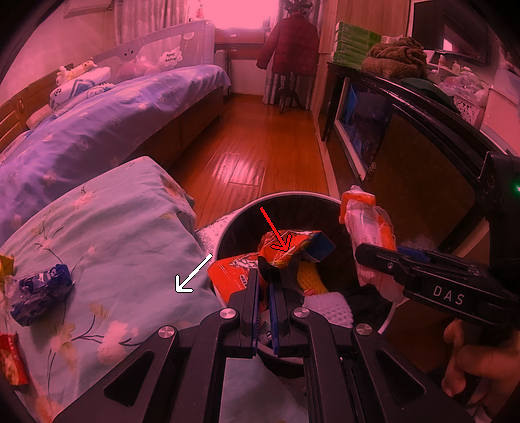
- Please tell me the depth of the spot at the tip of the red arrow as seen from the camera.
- 4 inches
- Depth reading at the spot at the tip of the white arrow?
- 6 inches
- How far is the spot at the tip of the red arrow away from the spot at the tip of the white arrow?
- 4 inches
